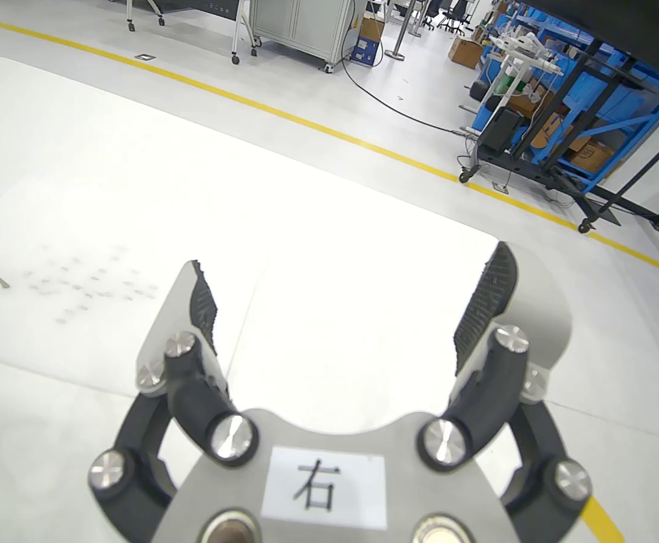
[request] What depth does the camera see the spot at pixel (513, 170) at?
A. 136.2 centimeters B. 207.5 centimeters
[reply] B. 207.5 centimeters
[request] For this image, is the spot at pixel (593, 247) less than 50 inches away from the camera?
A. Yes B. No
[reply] B. No
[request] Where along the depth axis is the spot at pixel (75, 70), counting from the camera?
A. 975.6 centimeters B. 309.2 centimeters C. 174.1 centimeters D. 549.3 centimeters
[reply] C. 174.1 centimeters
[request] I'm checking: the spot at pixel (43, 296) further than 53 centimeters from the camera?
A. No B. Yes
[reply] A. No
